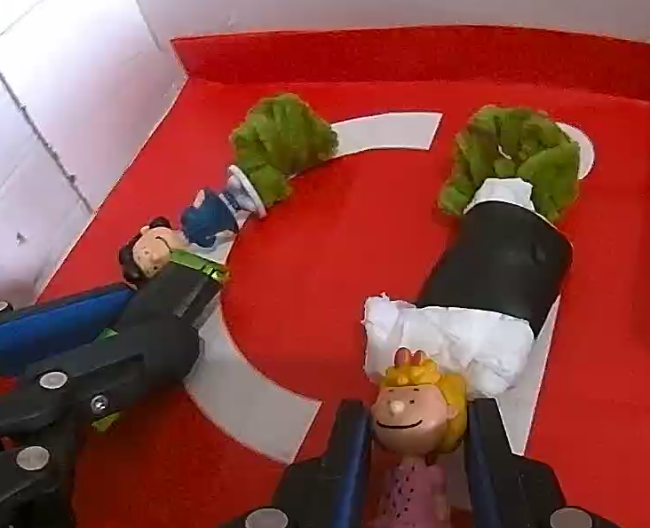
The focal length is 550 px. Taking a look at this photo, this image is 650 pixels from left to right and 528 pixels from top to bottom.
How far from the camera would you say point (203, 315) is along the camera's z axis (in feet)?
0.566

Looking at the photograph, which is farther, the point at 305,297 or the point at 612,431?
the point at 305,297

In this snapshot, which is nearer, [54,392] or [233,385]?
[54,392]

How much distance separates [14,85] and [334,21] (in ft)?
0.429

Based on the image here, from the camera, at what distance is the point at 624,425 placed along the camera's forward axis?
4.44 inches

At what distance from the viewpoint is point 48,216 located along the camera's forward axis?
8.44 inches

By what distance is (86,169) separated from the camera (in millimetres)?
224

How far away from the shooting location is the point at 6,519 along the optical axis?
77mm

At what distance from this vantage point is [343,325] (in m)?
0.157

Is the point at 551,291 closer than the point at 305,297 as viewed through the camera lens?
Yes

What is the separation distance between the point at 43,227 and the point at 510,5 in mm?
203

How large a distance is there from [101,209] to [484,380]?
18.0cm

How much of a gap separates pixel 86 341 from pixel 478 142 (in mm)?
135

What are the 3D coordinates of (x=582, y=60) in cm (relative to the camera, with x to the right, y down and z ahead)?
(8.9, -7.4, 17.0)

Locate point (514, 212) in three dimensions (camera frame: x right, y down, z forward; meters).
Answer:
(0.050, -0.014, 0.138)

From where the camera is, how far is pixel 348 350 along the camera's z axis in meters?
0.151

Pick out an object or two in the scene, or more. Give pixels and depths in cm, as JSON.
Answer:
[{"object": "green packet", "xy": [192, 279], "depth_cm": 16.1}, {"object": "blonde figurine", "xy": [414, 448], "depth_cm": 10.4}, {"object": "dark-haired figurine", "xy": [152, 253], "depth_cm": 16.9}]

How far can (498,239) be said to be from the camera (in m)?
0.135
